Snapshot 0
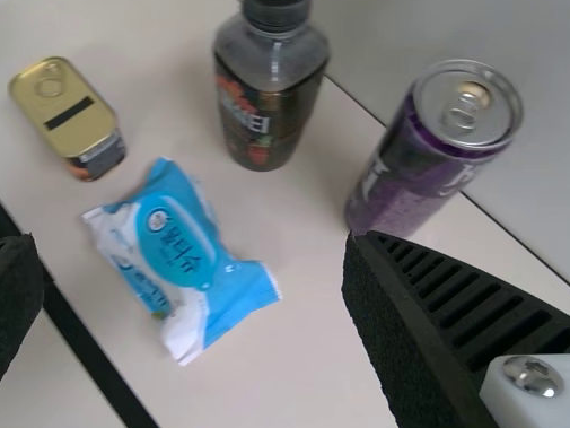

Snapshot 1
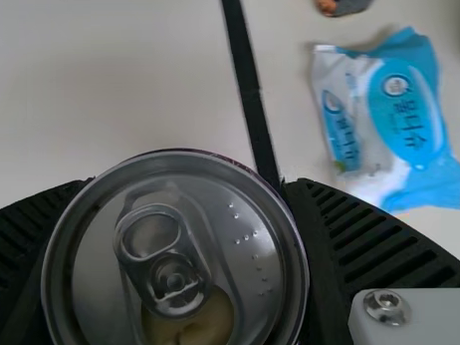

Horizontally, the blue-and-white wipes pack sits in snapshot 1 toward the right.
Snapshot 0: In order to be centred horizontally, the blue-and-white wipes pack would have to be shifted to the right.
